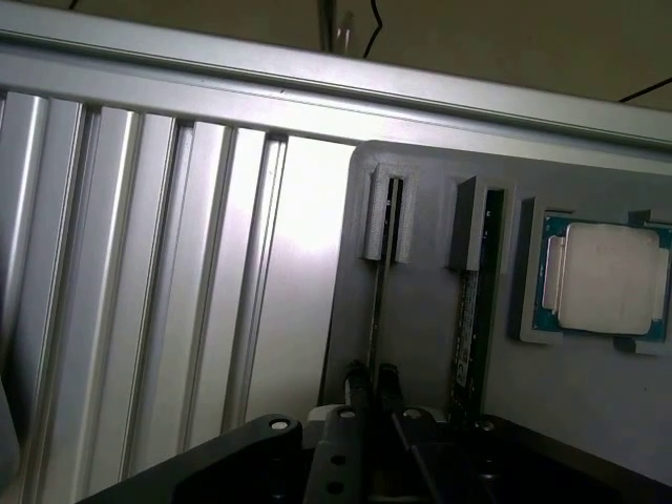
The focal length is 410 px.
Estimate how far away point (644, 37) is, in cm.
104.1
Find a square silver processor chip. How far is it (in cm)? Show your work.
Pixel: (605, 284)
Edge pixels: (600, 332), (611, 225)
Size in the image = √((611 - 600)² + (332 - 225)²) = 108 px
Physical size ≈ 4.2 cm
Depth = focal length × physical size / size in the image = 410 × 4.2 / 108 = 15.9 cm
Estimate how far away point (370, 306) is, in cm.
17.2
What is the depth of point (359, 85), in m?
0.176
